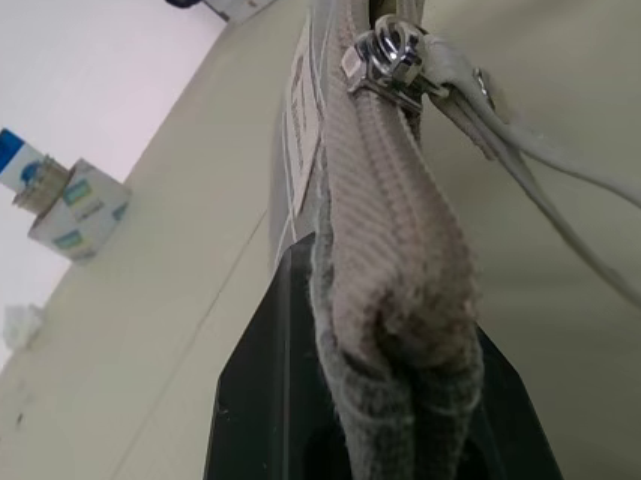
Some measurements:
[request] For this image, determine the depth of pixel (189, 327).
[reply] Maybe 30.0 centimeters.
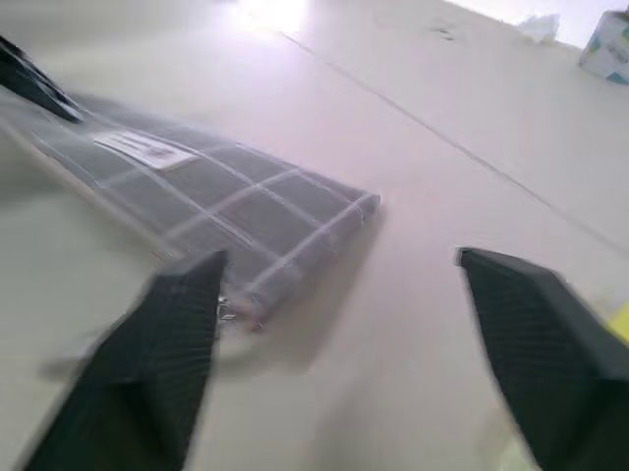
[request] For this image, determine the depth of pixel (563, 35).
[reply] Maybe 51.8 centimeters.
